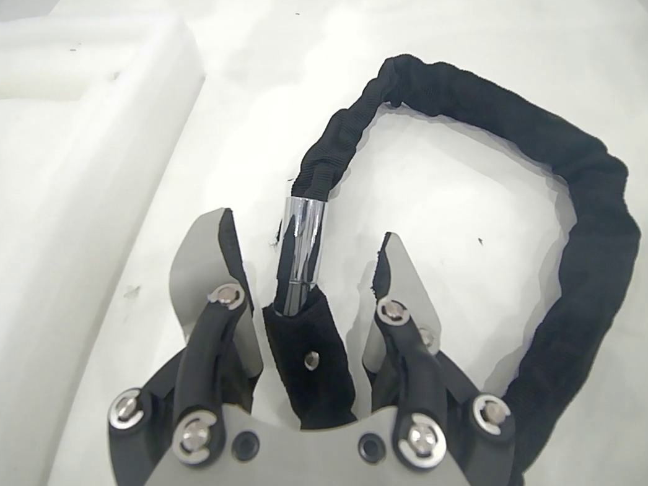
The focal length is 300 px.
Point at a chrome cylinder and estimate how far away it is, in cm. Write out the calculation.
Position in the image: (301, 227)
Edges: (291, 315), (305, 198)
Size in pixels = sqrt((305 - 291)^2 + (315 - 198)^2) = 118 px
True size ≈ 4.9 cm
Distance = focal length * true size / size in pixels = 300 * 4.9 / 118 = 12.5 cm
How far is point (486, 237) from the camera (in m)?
0.16
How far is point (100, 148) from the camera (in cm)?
14.7
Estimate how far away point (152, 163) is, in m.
0.18
